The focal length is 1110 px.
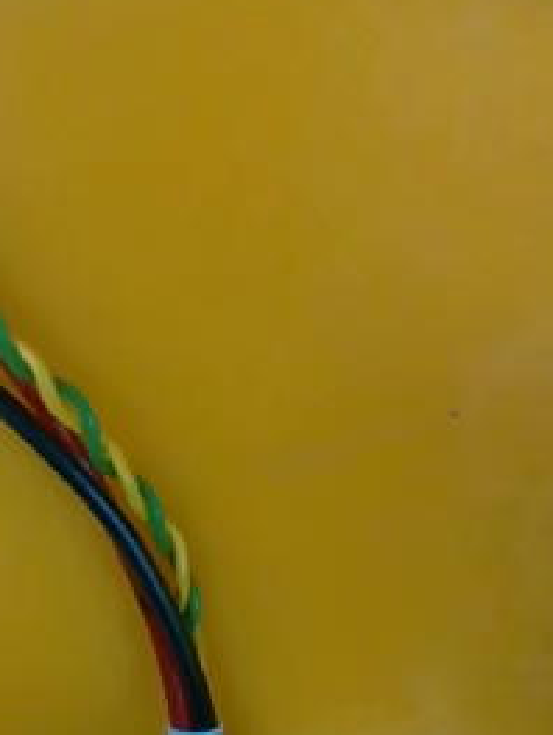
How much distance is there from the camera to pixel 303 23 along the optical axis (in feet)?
0.267

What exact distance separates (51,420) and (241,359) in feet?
0.053

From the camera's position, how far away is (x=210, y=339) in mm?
88

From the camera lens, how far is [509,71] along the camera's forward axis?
0.274 feet

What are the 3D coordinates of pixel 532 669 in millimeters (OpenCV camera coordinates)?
(22, 27, 100)

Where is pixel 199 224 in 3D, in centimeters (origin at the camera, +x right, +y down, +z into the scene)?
(-0.6, -1.1, 8.5)

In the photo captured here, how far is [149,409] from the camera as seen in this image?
89 millimetres

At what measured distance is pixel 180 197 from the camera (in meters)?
0.084

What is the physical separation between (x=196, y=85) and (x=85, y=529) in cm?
3.7

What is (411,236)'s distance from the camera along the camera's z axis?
8.7 centimetres

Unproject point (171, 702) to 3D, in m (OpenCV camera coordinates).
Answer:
(-0.009, 0.029, 0.096)

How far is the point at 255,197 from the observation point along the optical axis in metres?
0.085

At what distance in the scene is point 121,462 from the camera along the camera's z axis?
0.090 metres

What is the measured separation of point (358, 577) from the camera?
0.096 m

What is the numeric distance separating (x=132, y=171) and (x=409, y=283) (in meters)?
0.023

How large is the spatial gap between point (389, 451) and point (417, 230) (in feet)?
0.061

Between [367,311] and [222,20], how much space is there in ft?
0.082
